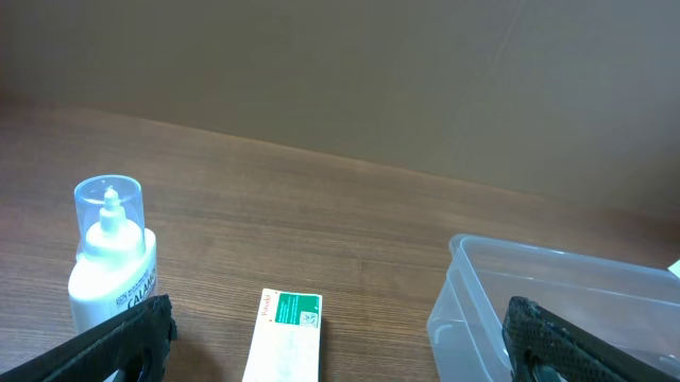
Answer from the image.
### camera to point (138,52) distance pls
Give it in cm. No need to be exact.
51

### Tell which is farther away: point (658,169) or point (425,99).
point (658,169)

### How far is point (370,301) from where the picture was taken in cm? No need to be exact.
34

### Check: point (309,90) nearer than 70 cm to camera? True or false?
True

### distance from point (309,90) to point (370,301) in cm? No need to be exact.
35

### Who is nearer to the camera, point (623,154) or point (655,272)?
point (655,272)

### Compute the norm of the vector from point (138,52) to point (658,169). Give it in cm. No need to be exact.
93

